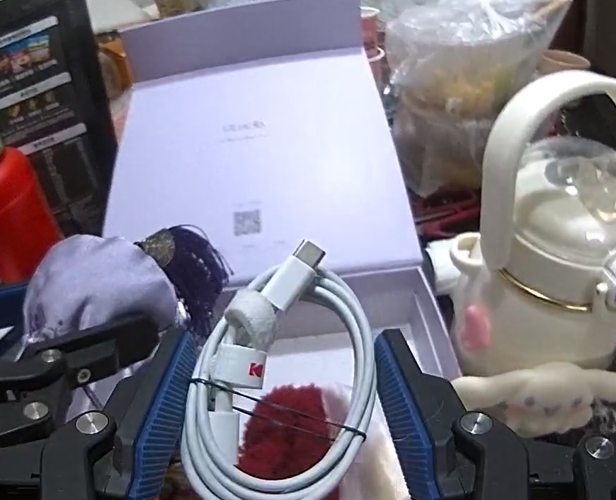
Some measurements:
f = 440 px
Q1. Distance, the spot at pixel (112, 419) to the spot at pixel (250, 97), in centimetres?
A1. In the real scene, the spot at pixel (112, 419) and the spot at pixel (250, 97) are separated by 31.8 centimetres, point to point.

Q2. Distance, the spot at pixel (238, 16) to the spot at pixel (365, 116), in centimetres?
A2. In the real scene, the spot at pixel (238, 16) and the spot at pixel (365, 116) are separated by 14.7 centimetres, point to point.

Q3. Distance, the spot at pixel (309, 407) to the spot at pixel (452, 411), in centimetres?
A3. In the real scene, the spot at pixel (309, 407) and the spot at pixel (452, 411) are separated by 14.2 centimetres, point to point.

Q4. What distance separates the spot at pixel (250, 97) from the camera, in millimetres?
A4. In camera coordinates, the spot at pixel (250, 97) has a depth of 349 millimetres.

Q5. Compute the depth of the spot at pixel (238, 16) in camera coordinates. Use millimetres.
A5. The depth of the spot at pixel (238, 16) is 343 millimetres.

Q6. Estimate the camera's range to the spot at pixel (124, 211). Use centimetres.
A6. The distance from the camera to the spot at pixel (124, 211) is 30.8 centimetres.

